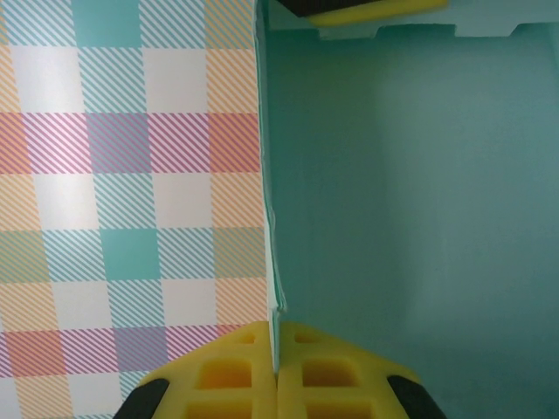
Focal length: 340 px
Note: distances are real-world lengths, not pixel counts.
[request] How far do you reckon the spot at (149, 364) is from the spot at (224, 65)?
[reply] 51.4 centimetres
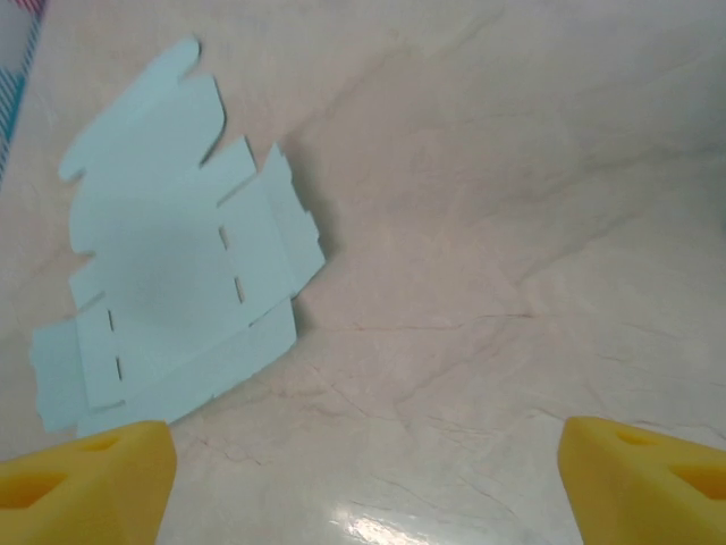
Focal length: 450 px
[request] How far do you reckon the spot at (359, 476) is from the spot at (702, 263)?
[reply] 20.2 centimetres
